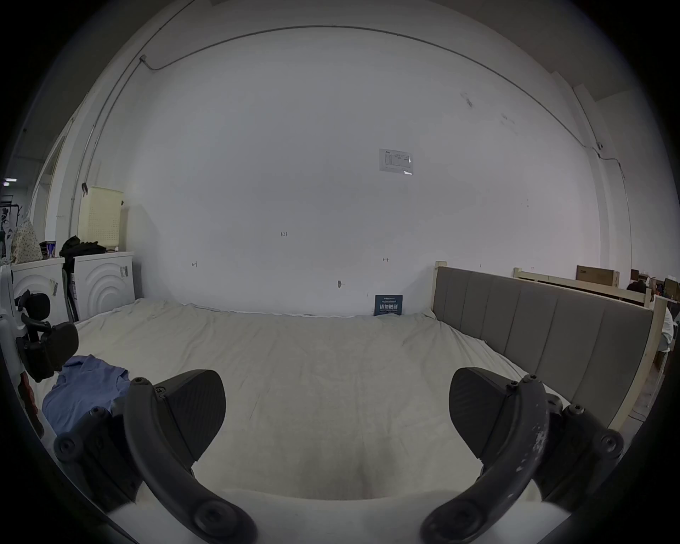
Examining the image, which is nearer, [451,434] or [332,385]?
[451,434]

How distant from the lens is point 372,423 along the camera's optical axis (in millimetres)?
360

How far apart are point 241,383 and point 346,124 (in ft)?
4.770

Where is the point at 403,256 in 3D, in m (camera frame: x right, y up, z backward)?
(0.390, 0.101, -1.199)

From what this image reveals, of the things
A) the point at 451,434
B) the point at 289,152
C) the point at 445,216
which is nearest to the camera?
the point at 451,434

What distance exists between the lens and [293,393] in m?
0.448

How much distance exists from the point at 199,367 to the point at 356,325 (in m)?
0.713

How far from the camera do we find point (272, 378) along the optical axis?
0.501 meters

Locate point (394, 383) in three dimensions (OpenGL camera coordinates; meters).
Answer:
(0.151, -0.312, -0.497)

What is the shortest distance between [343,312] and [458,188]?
116.6 centimetres

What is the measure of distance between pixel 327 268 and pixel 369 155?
0.765m

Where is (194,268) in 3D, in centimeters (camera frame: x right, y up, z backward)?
(-97.7, 2.7, -112.7)

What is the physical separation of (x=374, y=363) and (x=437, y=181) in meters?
1.193

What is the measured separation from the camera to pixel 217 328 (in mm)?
784

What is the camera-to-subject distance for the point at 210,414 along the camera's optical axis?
0.061 m

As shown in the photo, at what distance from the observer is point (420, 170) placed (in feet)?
3.770

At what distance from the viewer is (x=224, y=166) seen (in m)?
1.065

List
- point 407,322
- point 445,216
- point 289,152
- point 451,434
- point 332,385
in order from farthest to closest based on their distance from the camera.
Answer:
point 445,216 > point 289,152 > point 407,322 > point 332,385 > point 451,434

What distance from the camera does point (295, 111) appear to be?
3.448ft

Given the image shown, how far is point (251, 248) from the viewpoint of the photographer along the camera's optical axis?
1138mm

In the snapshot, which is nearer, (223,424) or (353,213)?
(223,424)

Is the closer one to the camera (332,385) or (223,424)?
(223,424)

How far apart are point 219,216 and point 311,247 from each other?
644 mm
